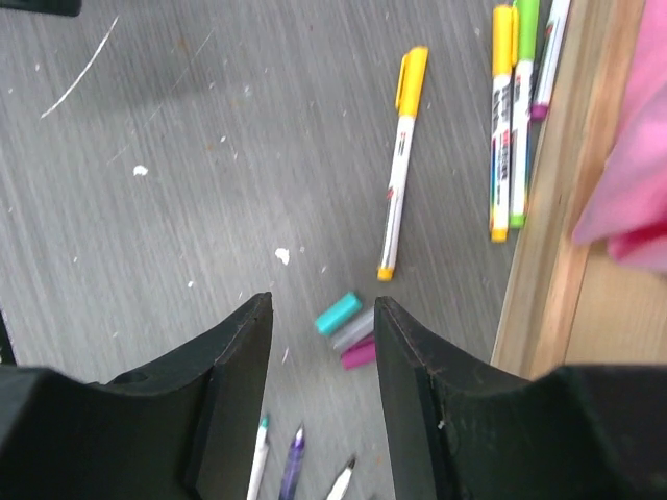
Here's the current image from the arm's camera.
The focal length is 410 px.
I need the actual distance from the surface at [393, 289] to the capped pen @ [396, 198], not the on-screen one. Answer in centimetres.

5.8 centimetres

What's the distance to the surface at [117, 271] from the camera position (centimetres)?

26.5 centimetres

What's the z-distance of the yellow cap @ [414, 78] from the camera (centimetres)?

24.4 centimetres

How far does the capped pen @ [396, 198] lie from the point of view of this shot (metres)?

0.249 metres

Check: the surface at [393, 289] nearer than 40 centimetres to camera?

yes

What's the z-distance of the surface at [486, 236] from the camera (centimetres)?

25.9 centimetres

